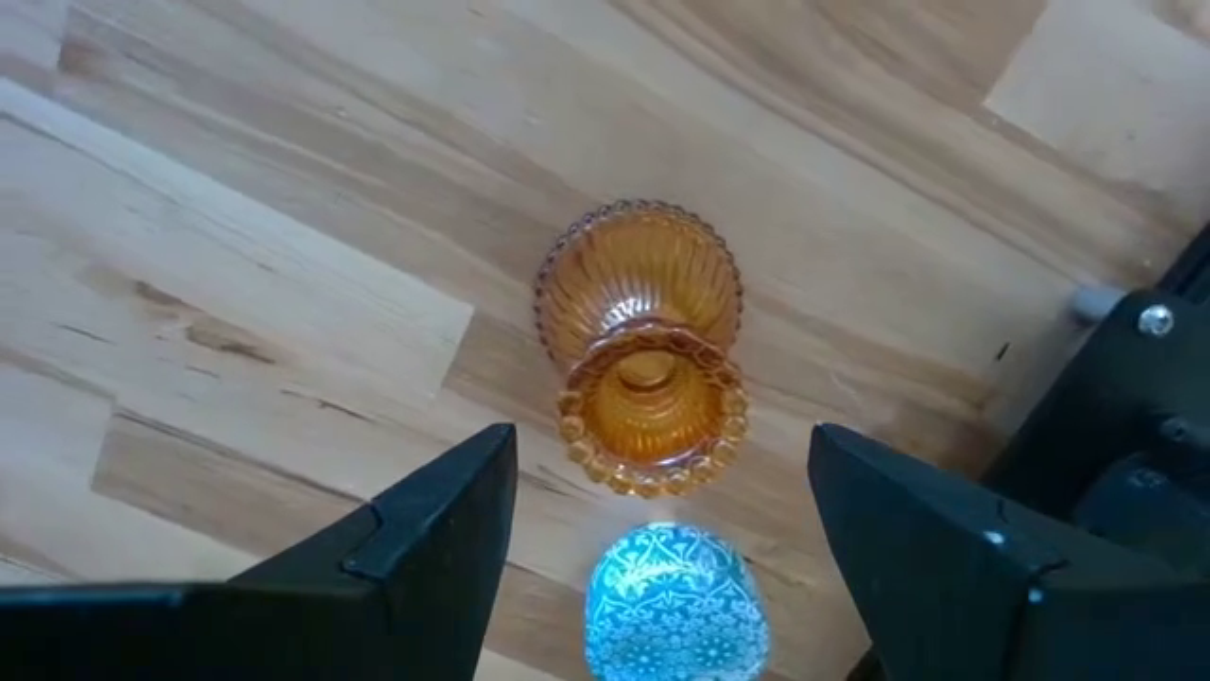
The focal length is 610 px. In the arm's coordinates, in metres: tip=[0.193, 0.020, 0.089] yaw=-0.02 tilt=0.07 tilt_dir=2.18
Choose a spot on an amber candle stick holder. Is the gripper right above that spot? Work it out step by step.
Amber candle stick holder: at (639, 292)
Going straight down, the gripper lands at: (668, 396)
Gap right in the image ≈ -0.007 m
Gap up in the image ≈ 0.016 m
Image right, in the arm's axes = (cos(yaw), sin(yaw)) = (cos(-0.02), sin(-0.02)) = (1.000, -0.020)
Image up, in the arm's axes = (-sin(yaw), cos(yaw)) = (0.020, 1.000)
Move = gap right × image right + gap up × image up = -0.007 × (1.000, -0.020) + 0.016 × (0.020, 1.000) = (-0.007, 0.016) m
New position = tip + move = (0.193, 0.020) + (-0.007, 0.016) = (0.186, 0.036) m
Length of the move = √((-0.007)² + 0.016²) = 0.017 m
Lined up (within 0.02 m)? 0.017 < 0.02, so yes
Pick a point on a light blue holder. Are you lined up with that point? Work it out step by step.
Light blue holder: at (674, 613)
Going straight down, the gripper lands at: (668, 396)
Gap right in the image ≈ 0.006 m
Gap up in the image ≈ -0.093 m
Image right, in the arm's axes = (cos(yaw), sin(yaw)) = (cos(-0.02), sin(-0.02)) = (1.000, -0.020)
Image up, in the arm's axes = (-sin(yaw), cos(yaw)) = (0.020, 1.000)
Move = gap right × image right + gap up × image up = 0.006 × (1.000, -0.020) + (-0.093) × (0.020, 1.000) = (0.004, -0.093) m
New position = tip + move = (0.193, 0.020) + (0.004, -0.093) = (0.197, -0.073) m
Length of the move = √(0.004² + (-0.093)²) = 0.093 m
Lined up (within 0.02 m)? 0.093 ≥ 0.02, so no
